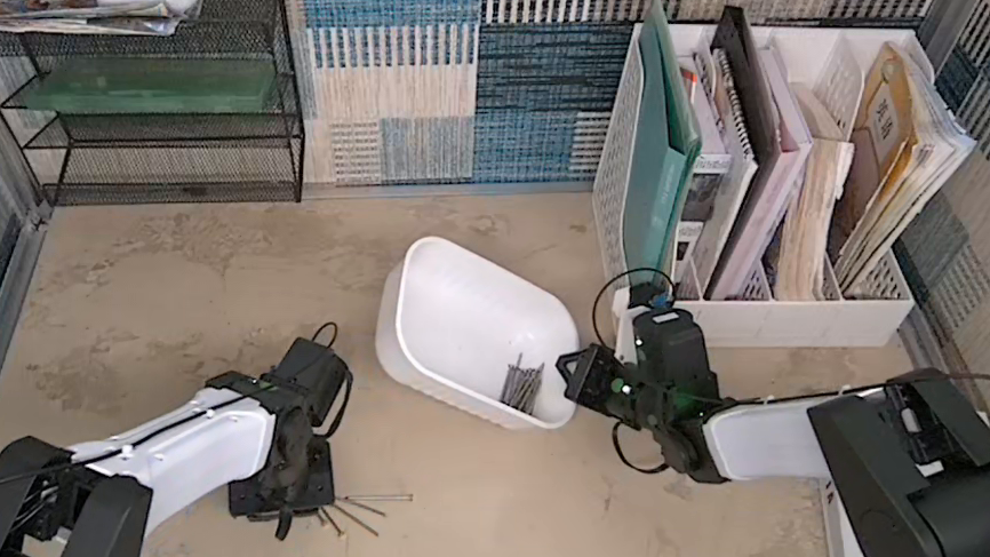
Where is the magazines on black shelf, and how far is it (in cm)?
(152, 0), 80.7 cm
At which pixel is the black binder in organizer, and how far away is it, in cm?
(733, 42), 94.3 cm
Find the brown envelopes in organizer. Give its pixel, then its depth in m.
(910, 145), 0.907 m
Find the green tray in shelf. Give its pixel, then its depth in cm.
(158, 87), 97.0 cm
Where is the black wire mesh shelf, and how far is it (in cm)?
(122, 76), 108.9 cm
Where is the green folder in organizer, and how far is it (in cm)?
(663, 140), 84.0 cm
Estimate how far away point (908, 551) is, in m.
0.510
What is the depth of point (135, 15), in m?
0.812
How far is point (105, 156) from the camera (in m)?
1.205
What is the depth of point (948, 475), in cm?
54.1
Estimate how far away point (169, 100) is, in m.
0.954
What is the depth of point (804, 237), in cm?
97.6
